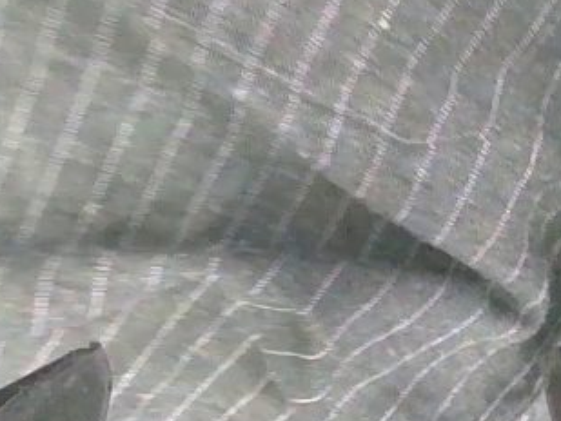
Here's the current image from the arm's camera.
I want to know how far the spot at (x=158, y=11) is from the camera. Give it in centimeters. approximately 16.7 centimeters
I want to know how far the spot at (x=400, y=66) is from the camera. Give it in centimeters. approximately 17.7 centimeters
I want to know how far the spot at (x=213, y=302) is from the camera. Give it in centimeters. approximately 20.7 centimeters
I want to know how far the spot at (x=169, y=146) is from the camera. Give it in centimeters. approximately 18.3 centimeters
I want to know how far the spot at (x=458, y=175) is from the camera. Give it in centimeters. approximately 19.4 centimeters
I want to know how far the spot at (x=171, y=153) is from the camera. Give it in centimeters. approximately 18.4 centimeters
